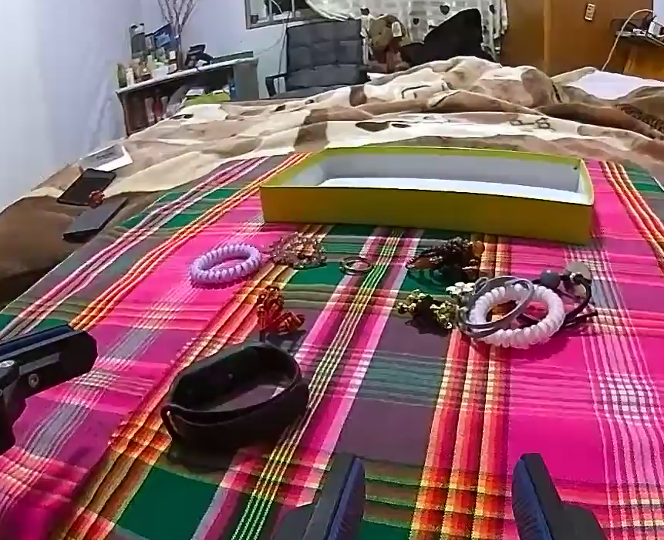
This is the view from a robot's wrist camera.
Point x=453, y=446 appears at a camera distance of 17.4 cm.
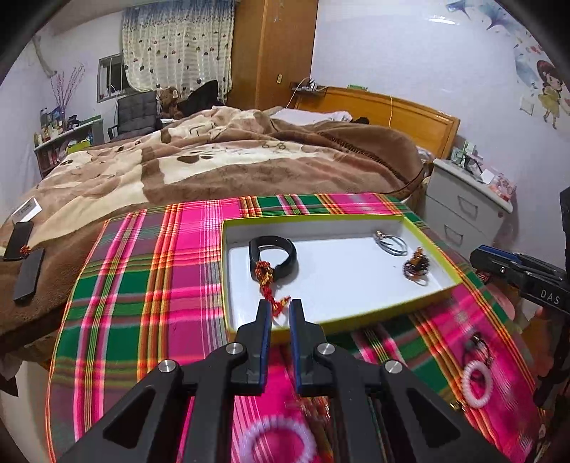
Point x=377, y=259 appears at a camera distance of 27.8 cm.
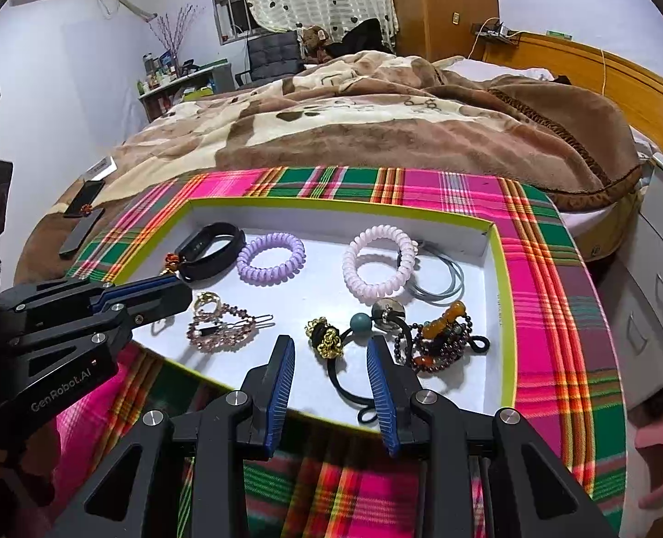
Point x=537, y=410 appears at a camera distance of 11.5 cm.
